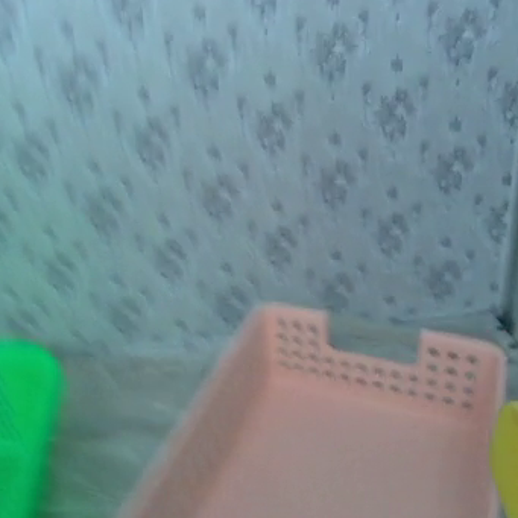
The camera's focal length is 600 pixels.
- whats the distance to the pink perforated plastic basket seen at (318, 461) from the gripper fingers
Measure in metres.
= 0.441
